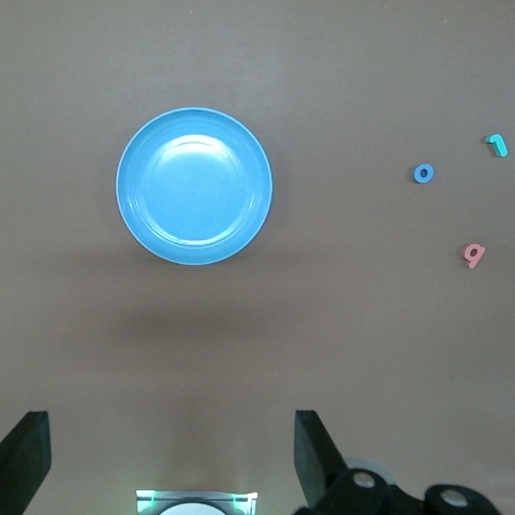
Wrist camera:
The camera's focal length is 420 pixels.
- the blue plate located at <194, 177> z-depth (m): 0.543
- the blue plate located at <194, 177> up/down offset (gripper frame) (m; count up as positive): +0.139
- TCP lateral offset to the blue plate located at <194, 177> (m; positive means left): -0.003
